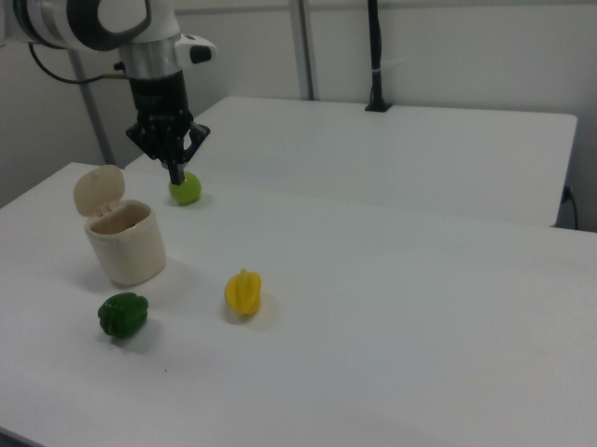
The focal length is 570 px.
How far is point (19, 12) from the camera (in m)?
0.674
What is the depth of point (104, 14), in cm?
64.6
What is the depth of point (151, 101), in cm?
78.4
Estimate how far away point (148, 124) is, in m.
0.836
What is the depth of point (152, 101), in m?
0.784
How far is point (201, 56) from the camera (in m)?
0.791
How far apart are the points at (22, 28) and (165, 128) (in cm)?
22.0
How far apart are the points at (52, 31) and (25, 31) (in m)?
0.056
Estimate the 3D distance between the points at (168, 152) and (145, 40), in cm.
19.0
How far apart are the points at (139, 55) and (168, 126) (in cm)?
11.3
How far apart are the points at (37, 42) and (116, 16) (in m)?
0.127
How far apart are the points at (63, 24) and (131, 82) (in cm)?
15.2
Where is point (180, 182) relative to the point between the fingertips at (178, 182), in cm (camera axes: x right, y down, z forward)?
0.5, 0.1, -0.9
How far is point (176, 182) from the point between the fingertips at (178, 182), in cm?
1.2
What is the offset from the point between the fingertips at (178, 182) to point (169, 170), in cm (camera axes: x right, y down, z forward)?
-1.0, -1.6, -2.1
